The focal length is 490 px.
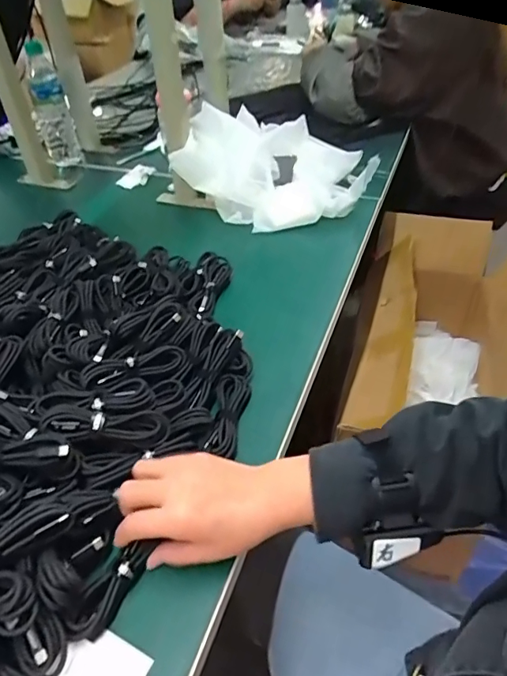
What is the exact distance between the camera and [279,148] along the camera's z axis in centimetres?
95.8

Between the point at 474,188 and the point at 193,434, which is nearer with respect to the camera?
the point at 193,434

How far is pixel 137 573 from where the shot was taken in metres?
0.393

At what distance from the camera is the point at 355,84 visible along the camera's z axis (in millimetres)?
921

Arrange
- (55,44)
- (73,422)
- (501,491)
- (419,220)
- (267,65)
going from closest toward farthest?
(501,491)
(73,422)
(55,44)
(419,220)
(267,65)

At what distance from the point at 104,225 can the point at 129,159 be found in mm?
151

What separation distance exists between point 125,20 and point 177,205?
176.3cm

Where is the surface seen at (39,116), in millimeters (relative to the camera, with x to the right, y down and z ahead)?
(-408, -422, 931)

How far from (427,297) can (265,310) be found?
377 mm

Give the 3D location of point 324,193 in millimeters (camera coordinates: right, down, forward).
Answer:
(112, -228, 773)

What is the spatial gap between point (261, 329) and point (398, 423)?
645mm

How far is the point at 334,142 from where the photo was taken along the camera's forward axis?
88.9 cm

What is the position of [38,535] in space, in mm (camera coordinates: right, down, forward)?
(-160, 147, 362)

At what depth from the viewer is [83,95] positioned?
96.0 centimetres

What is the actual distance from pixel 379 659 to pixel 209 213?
661 mm

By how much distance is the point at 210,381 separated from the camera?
1.703ft

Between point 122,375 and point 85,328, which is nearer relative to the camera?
point 122,375

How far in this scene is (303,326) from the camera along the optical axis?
3.367 feet

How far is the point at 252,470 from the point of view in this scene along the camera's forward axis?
0.408 m

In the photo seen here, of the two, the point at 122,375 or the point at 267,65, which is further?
the point at 267,65

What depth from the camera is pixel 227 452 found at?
472mm

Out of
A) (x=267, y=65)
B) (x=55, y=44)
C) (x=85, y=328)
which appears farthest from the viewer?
(x=267, y=65)

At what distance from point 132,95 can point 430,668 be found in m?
1.379
